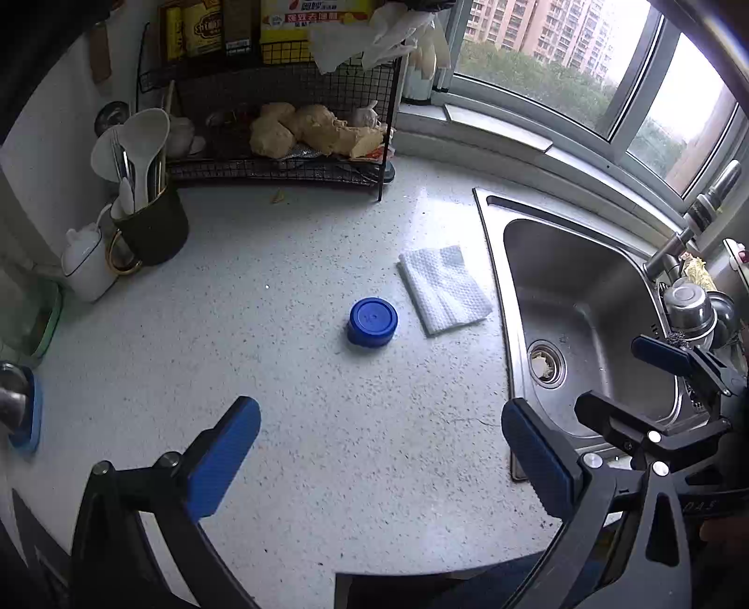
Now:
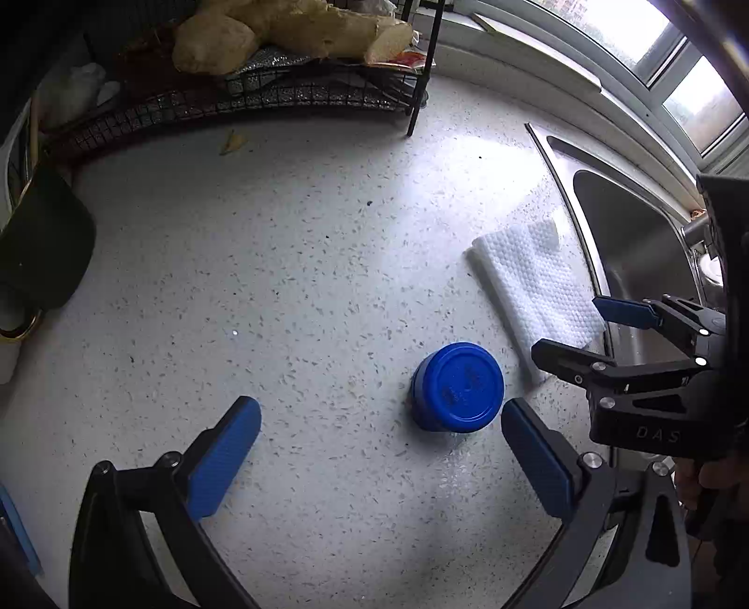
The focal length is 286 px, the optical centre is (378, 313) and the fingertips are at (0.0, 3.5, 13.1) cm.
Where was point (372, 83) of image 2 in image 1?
[356, 169]
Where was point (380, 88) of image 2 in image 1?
[360, 172]
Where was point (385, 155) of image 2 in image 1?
[361, 212]
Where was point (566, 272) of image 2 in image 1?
[467, 277]
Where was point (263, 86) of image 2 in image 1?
[297, 167]
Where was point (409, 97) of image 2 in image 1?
[377, 177]
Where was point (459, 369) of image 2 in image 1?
[370, 308]
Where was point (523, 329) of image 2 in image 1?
[423, 304]
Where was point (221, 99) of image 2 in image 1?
[274, 170]
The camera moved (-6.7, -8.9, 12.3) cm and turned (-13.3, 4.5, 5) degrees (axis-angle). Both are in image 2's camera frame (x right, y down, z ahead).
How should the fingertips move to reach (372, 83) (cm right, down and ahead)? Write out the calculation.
Same point in image 1: (356, 169)
Lens distortion: too large to triangulate
Depth by eye ≈ 15.1 cm
Right of the camera ≈ -0.4 cm
Down from the camera ≈ -16.0 cm
Offset = (right, down, depth) - fingertips = (-0.4, -16.0, 15.1) - (0.0, 3.5, 13.1) = (-0.4, -19.5, 2.0) cm
Would closing now pinch that exact spot? no
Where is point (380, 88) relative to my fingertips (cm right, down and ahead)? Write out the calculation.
Same point in image 1: (360, 172)
Lens distortion: too large to triangulate
Depth by eye ≈ 15.4 cm
Right of the camera ≈ 0.1 cm
Down from the camera ≈ -15.8 cm
Offset = (right, down, depth) - fingertips = (0.1, -15.8, 15.4) - (0.0, 3.5, 13.1) = (0.1, -19.3, 2.3) cm
Would closing now pinch that exact spot? no
